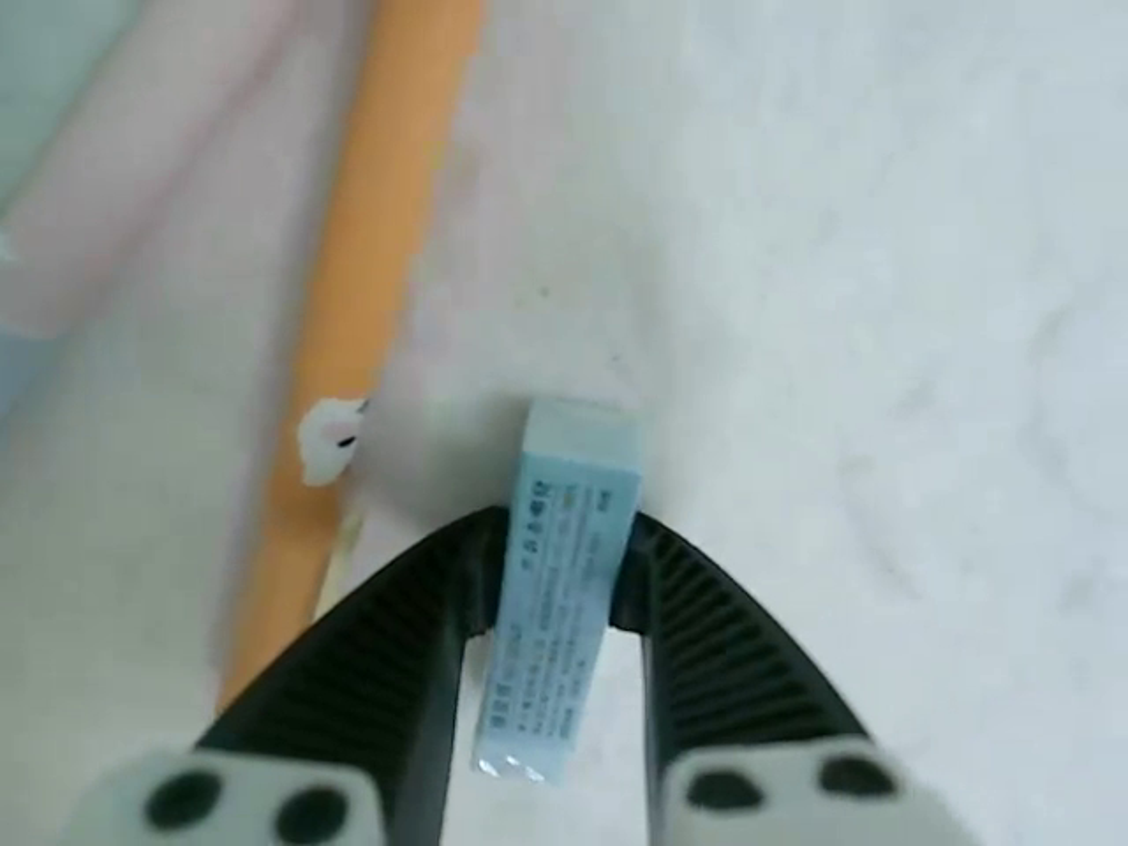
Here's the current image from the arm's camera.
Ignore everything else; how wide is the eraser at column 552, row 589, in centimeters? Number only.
1.8
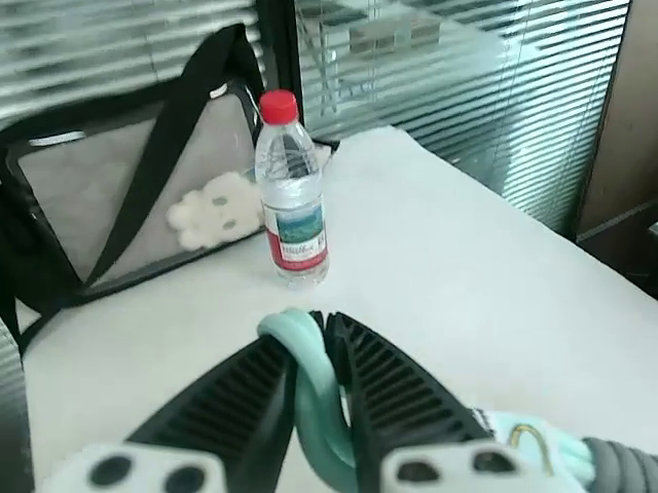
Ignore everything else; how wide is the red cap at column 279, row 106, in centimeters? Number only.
3.2
